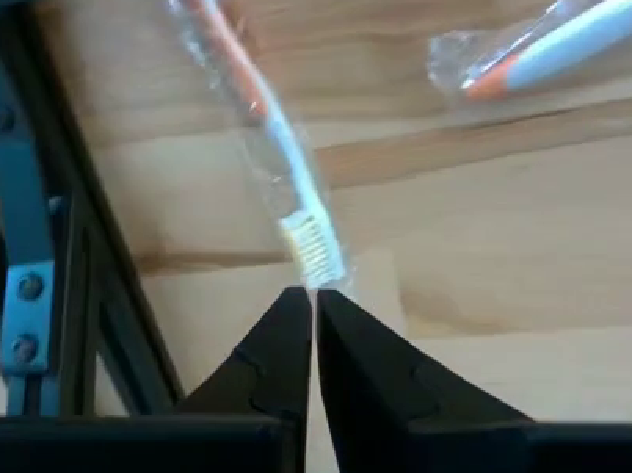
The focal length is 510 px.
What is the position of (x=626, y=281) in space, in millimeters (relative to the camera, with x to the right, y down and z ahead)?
(113, 16, 199)

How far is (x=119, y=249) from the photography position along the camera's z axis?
188mm

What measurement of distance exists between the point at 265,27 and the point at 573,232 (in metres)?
0.127

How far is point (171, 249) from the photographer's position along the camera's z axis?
0.194 m

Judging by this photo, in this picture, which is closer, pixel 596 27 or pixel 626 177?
pixel 596 27

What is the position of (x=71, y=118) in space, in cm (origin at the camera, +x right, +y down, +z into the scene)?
(-8.3, -4.0, 16.2)

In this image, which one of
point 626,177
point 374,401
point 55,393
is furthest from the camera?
point 626,177

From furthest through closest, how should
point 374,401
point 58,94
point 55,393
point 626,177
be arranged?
point 626,177, point 58,94, point 55,393, point 374,401

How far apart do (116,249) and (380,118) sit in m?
0.108

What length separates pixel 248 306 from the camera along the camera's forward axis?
208 mm

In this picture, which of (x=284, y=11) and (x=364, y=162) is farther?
(x=364, y=162)

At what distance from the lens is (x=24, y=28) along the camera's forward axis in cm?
14.2

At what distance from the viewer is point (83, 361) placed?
0.489 feet

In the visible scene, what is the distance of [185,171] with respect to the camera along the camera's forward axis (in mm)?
176

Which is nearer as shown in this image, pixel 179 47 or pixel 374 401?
pixel 374 401

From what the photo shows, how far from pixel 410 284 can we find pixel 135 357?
0.115 meters

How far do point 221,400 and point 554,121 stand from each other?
148mm

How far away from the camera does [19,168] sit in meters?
0.139

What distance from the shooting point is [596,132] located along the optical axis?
0.555 feet

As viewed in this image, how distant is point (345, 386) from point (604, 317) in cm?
17.1

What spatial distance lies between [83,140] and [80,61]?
1.07 inches

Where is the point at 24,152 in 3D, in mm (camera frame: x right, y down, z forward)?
(-86, -25, 139)

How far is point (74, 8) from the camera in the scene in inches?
5.76
